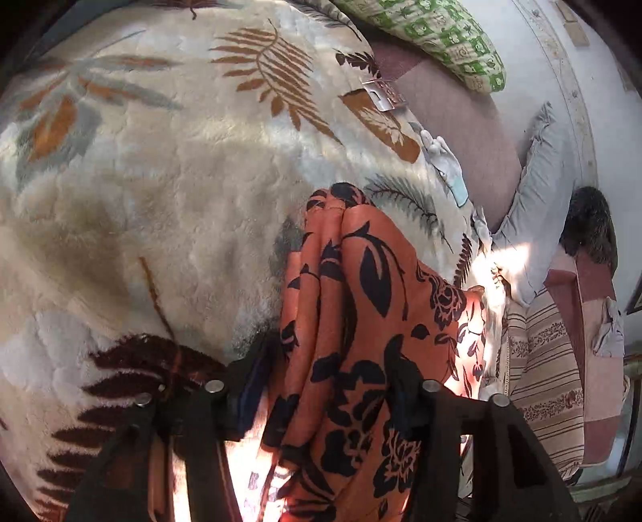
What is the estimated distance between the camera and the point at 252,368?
0.287 ft

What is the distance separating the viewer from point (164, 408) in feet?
0.211

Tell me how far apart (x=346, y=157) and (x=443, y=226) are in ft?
0.721

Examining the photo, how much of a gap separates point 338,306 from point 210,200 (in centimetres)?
8.2

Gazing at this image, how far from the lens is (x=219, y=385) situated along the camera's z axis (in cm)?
7.6

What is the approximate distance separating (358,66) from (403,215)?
9.41 inches

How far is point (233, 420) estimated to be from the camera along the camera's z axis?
65 mm

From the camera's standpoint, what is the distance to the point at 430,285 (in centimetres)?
16.9

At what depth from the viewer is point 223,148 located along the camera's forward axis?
12.0 centimetres

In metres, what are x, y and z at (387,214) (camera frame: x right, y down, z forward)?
(0.065, -0.061, 0.229)

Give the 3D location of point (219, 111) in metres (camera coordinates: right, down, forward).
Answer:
(-0.063, -0.104, 0.120)

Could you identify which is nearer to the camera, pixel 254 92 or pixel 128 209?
pixel 128 209

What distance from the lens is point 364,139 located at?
9.14 inches

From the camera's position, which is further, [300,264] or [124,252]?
[300,264]

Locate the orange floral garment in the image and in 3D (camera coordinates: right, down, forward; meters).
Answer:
(361,341), at (0.015, 0.024, 0.087)

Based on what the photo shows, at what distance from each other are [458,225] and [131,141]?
0.472 m

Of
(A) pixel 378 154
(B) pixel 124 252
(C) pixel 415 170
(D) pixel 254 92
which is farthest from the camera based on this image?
(C) pixel 415 170

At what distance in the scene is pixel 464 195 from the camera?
16.61 inches

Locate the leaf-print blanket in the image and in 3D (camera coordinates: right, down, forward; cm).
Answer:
(160,192), at (-7.5, -3.9, 9.3)
